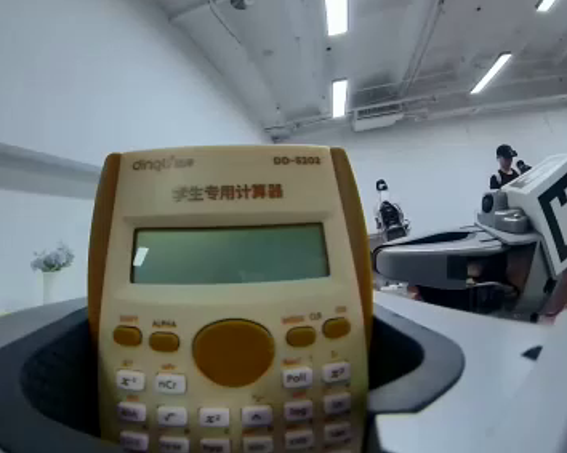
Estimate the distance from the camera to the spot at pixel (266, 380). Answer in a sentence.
Measured from the camera, the spot at pixel (266, 380) is 85 mm away.
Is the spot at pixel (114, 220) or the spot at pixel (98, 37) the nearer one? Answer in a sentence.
Between the spot at pixel (114, 220) and the spot at pixel (98, 37), the one that comes first in depth is the spot at pixel (114, 220).
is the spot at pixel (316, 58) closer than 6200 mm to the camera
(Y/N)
Y
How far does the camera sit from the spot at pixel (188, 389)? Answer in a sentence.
In camera coordinates, the spot at pixel (188, 389) has a depth of 78 mm.
